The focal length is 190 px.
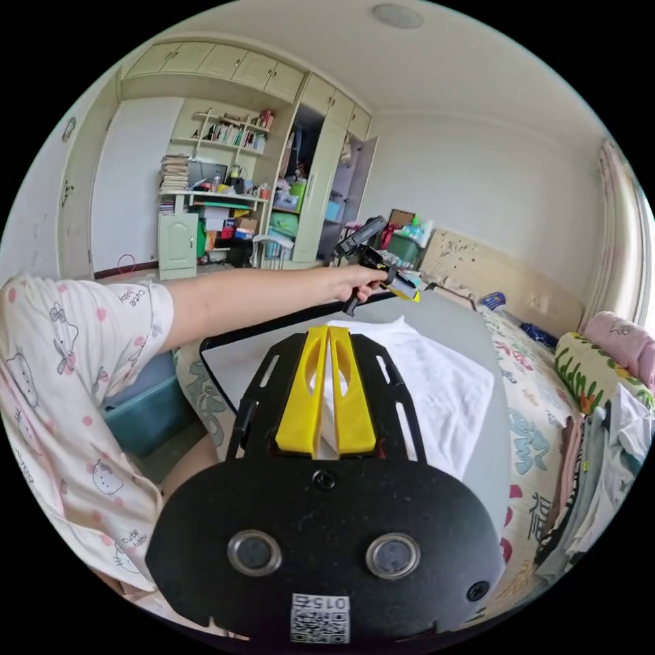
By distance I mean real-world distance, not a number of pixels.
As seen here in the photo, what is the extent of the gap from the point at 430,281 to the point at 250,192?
9.678 feet

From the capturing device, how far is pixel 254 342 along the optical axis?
1.246 ft

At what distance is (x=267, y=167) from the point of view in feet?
7.544

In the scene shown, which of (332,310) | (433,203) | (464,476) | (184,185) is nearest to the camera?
(464,476)

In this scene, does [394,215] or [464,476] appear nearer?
[464,476]

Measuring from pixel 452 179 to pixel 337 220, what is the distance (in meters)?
2.300

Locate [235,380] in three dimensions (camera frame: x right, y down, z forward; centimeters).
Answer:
(-14.7, 7.9, 28.6)

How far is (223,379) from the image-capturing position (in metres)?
0.281

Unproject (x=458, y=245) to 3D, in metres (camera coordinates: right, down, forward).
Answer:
(2.002, -1.297, 2.306)

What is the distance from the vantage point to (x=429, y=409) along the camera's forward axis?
288mm

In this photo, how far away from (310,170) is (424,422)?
3633 mm

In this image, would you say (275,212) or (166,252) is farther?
(275,212)

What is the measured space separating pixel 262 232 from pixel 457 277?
119.66 inches

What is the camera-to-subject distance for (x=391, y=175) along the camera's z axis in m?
2.654

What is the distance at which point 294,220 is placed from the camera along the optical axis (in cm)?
294.0

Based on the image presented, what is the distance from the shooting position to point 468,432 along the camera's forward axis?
0.837 feet

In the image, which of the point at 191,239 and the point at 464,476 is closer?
the point at 464,476

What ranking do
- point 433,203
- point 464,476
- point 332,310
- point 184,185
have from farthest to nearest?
point 433,203 → point 184,185 → point 332,310 → point 464,476

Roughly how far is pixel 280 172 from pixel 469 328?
324.0 centimetres

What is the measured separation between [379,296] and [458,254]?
7.980ft

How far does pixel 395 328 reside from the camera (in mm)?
499

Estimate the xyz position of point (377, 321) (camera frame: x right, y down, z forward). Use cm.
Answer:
(17.4, -3.3, 62.7)

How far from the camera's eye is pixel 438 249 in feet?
8.223
